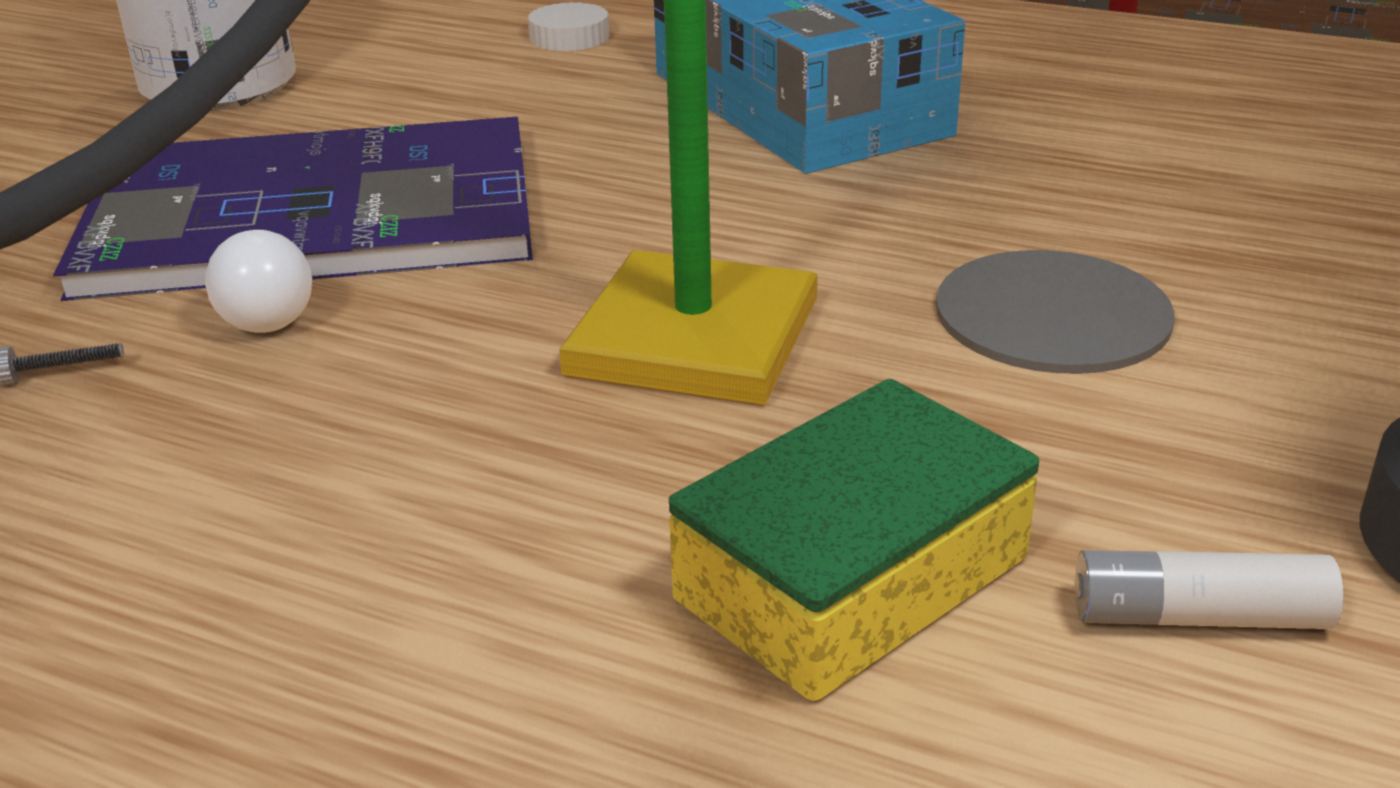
Prompt: What depth would a depth sensor at the camera report for the ball at (258, 281)? Roughly is fine. Don't use digits.
Response: fifty-five centimetres

Prompt: What depth would a depth sensor at the camera report for the coaster at (1055, 311)? Roughly is fine. Don't use digits.
Response: fifty-six centimetres

Prompt: What depth would a depth sensor at the camera report for the battery at (1208, 589)? Roughly is fine. Don't use digits.
Response: forty centimetres

Prompt: What depth would a depth sensor at the camera report for the book at (311, 202)? Roughly is fine. Don't use digits.
Response: sixty-four centimetres

Prompt: What depth would a depth sensor at the camera report for the surface at (430, 224)? Roughly is fine. Don't use digits.
Response: sixty-two centimetres

Prompt: What depth would a depth sensor at the camera report for the surface at (754, 322)? Roughly is fine. Don't use digits.
Response: fifty-four centimetres

